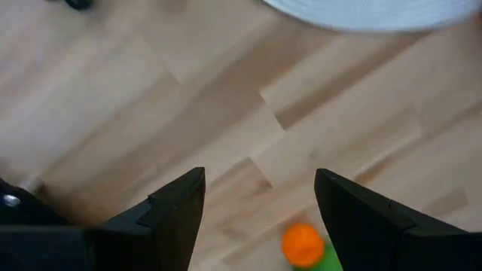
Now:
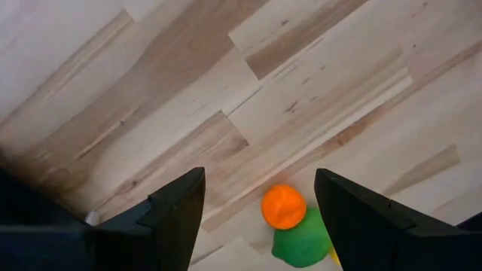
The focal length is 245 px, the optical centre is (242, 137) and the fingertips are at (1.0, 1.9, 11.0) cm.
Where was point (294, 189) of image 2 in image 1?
[312, 228]
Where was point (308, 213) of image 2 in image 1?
[325, 252]
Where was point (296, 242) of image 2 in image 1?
out of view
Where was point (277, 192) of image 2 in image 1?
[297, 231]
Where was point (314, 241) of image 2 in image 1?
out of view
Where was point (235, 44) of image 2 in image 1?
[265, 100]
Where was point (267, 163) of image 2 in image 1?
[288, 204]
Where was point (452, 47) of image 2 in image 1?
[457, 104]
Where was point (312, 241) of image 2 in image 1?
out of view
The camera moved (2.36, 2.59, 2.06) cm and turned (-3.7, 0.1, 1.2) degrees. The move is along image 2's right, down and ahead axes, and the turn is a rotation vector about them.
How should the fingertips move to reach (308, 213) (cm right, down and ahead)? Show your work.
Match in image 1: (325, 252)
Lens distortion: small
With the camera's turn undone = (325, 252) rotated by (3.7, -0.1, -1.2) degrees = (324, 231)
Parallax in y = 231 − 213 = 18 px
Pixels from centre = 231 − 137 = 94 px
Depth = (focal length × move down − pixels from centre × move ahead) ÷ parallax = (245 × 2.59 − 94 × 2.06) ÷ 18 = (634.55 − 193.64) ÷ 18 = 440.91 ÷ 18 = 24.5 cm
Right of the camera = (x − centre x) × depth ÷ focal length = (308 − 242) × 24.5 ÷ 245 = 6.6 cm
Down from the camera = (y − centre y) × depth ÷ focal length = (213 − 137) × 24.5 ÷ 245 = 7.6 cm
From the fingertips = (right, down, depth) − fingertips = (6.6, 7.6, 24.5) − (1.0, 1.9, 11.0) = (5.6, 5.7, 13.5) cm
Between the fingers? no
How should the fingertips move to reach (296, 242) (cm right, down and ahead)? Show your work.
Match in image 1: out of view, so can't triangulate
Depth by eye ≈ 22.9 cm
Right of the camera = (x − centre x) × depth ÷ focal length = (296 − 242) × 22.9 ÷ 245 = 5.0 cm
Down from the camera = (y − centre y) × depth ÷ focal length = (242 − 137) × 22.9 ÷ 245 = 9.8 cm
From the fingertips = (right, down, depth) − fingertips = (5.0, 9.8, 22.9) − (1.0, 1.9, 11.0) = (4.0, 7.9, 11.9) cm
Between the fingers? no
